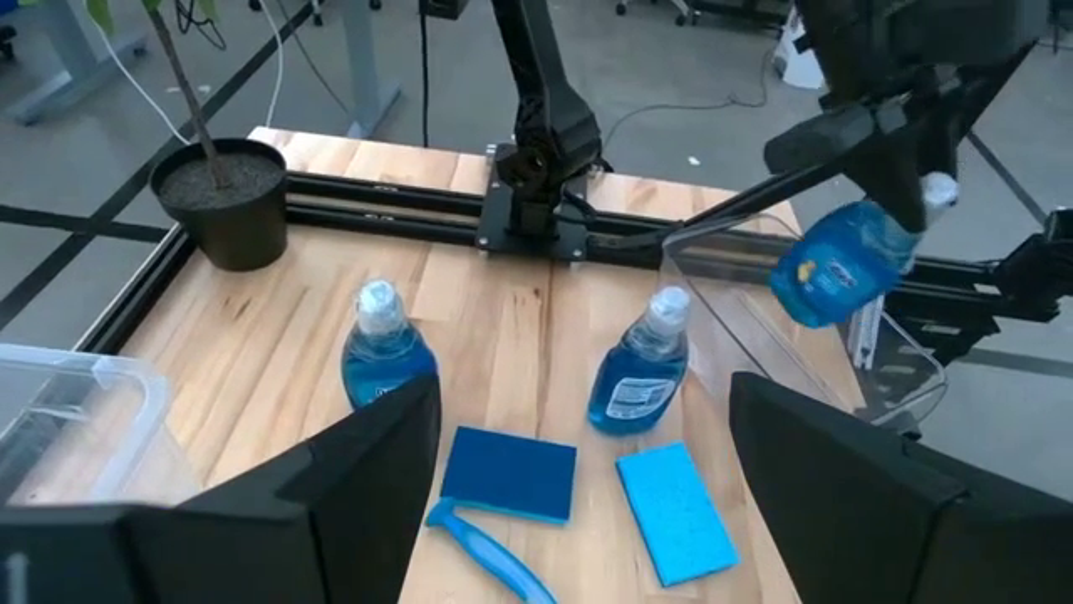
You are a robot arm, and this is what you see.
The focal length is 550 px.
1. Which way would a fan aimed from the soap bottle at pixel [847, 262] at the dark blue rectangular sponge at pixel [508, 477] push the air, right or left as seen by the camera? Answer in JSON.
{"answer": "left"}
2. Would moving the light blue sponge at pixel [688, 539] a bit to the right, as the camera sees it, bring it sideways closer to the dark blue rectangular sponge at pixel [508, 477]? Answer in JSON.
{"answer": "no"}
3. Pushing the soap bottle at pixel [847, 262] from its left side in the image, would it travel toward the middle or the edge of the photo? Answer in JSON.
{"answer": "the edge"}
